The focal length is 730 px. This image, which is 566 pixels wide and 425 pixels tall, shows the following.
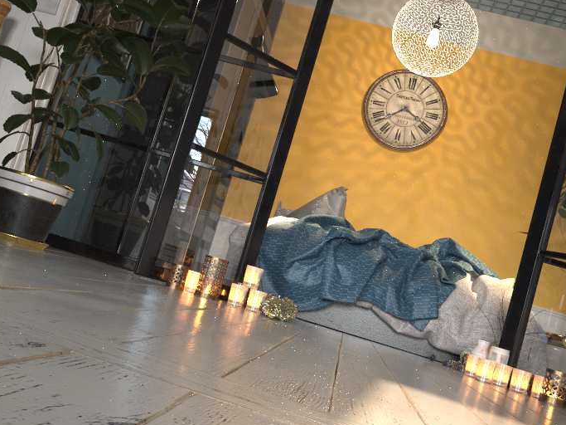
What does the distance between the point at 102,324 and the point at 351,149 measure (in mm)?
5371

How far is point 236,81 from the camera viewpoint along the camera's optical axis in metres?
3.55

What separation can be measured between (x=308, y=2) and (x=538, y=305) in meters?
1.88

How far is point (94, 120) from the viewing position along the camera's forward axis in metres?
3.91

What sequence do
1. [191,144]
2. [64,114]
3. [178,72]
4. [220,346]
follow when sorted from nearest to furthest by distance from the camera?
[220,346], [64,114], [191,144], [178,72]

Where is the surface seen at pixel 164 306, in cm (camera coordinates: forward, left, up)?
(204, 33, -26)

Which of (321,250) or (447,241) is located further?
(447,241)

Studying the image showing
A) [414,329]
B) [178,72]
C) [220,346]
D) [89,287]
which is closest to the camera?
[220,346]

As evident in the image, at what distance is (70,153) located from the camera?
11.0ft

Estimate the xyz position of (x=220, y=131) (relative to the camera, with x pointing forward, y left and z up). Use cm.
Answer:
(352, 30, 39)

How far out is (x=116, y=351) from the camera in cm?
97

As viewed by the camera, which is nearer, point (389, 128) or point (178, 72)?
point (178, 72)

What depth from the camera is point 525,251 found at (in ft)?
11.9

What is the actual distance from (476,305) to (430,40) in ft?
7.07

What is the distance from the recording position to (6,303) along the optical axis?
1.14m

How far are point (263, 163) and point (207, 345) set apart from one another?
94.2 inches

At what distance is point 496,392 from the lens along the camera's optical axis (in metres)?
2.83

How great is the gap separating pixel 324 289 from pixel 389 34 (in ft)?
10.9

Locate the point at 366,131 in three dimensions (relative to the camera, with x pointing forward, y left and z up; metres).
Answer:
(6.47, -0.73, 0.71)

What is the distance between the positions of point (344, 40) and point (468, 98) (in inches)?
47.6

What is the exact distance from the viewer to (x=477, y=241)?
627 cm

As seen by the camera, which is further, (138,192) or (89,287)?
(138,192)

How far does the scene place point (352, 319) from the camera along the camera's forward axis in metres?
4.15
